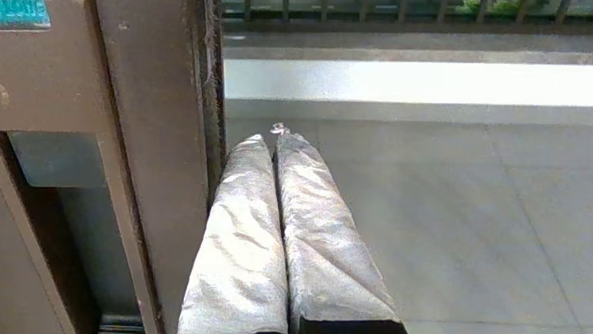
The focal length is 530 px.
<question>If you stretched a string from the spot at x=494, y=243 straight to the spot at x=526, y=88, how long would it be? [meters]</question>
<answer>0.644</answer>
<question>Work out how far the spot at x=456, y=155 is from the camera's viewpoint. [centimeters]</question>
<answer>172.3</answer>
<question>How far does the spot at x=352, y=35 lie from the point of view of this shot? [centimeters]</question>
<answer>186.2</answer>
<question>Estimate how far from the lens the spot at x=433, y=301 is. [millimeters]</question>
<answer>1345</answer>
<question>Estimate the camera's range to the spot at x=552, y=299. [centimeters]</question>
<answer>136.9</answer>
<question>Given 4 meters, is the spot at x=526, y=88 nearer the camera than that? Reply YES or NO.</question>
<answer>YES</answer>
